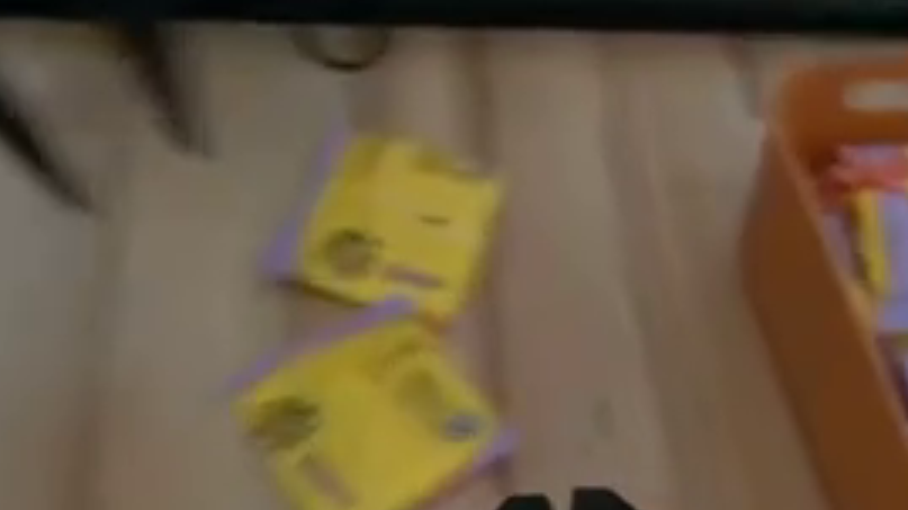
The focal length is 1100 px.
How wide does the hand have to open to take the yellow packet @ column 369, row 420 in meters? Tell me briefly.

Just about 0.077 m.

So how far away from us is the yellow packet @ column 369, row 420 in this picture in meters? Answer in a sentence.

That's 0.388 m.

